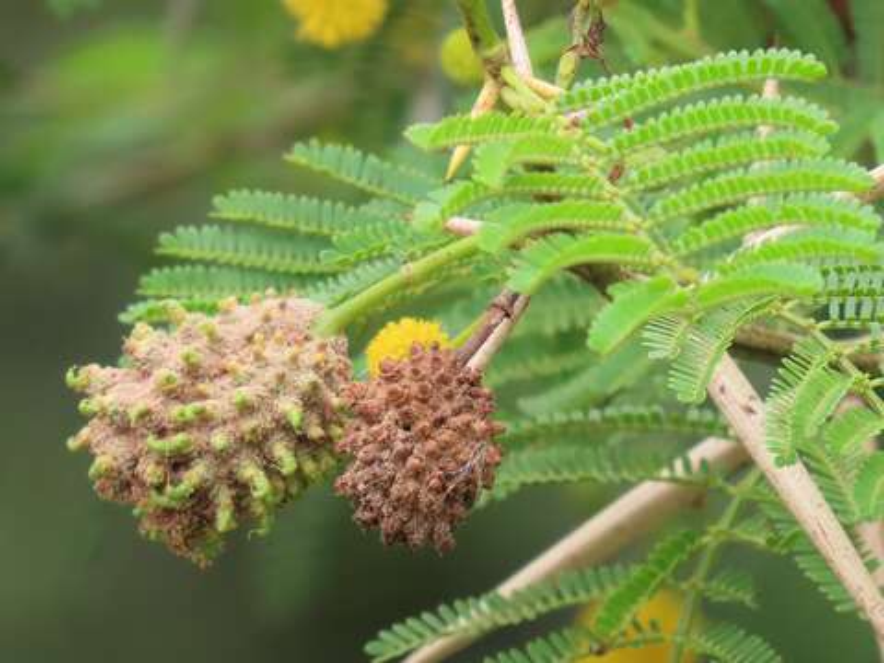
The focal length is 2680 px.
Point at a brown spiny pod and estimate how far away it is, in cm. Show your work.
Pixel: (216, 418)
Edge pixels: (98, 492), (345, 341)
Size in the image = √((345 - 98)² + (492 - 341)²) = 289 px
Actual size ≈ 3.3 cm
Depth = focal length · actual size / size in the image = 2680 · 3.3 / 289 = 30.6 cm
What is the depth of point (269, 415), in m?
0.299
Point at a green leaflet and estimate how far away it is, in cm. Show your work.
Pixel: (686, 83)
Edge pixels: (560, 107), (814, 58)
Size in the image = √((814 - 560)² + (107 - 58)²) = 259 px
Actual size ≈ 2.9 cm
Depth = focal length · actual size / size in the image = 2680 · 2.9 / 259 = 30.0 cm
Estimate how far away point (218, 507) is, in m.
0.299
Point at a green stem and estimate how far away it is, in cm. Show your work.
Pixel: (393, 286)
Edge pixels: (314, 330), (476, 238)
Size in the image = √((476 - 314)² + (330 - 238)²) = 186 px
Actual size ≈ 2.2 cm
Depth = focal length · actual size / size in the image = 2680 · 2.2 / 186 = 31.7 cm
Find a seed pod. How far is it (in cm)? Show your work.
Pixel: (418, 448)
Edge pixels: (400, 542), (437, 347)
Size in the image = √((437 - 400)² + (542 - 347)²) = 198 px
Actual size ≈ 2.2 cm
Depth = focal length · actual size / size in the image = 2680 · 2.2 / 198 = 29.8 cm
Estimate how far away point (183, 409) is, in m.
0.296
